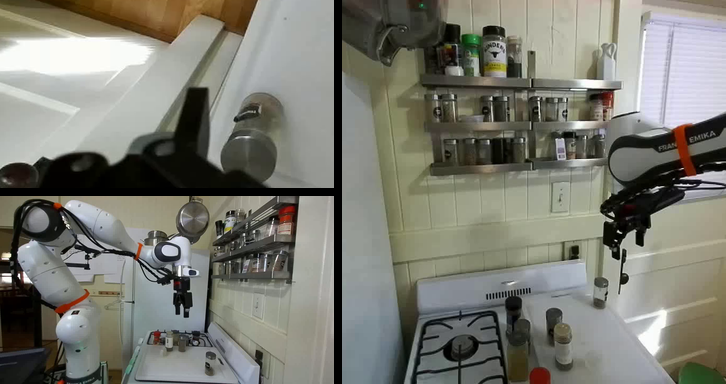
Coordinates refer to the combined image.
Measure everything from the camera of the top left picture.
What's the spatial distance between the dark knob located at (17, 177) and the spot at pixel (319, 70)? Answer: About 50.8 cm.
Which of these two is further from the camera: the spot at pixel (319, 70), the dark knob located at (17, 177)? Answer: The dark knob located at (17, 177) lies farther out.
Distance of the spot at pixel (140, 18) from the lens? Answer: Looks like 160.2 cm.
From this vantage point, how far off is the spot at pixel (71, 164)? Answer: It's 11.2 cm away.
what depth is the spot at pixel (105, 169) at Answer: The depth is 11.3 cm.
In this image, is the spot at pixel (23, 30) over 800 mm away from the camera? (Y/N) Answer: Y
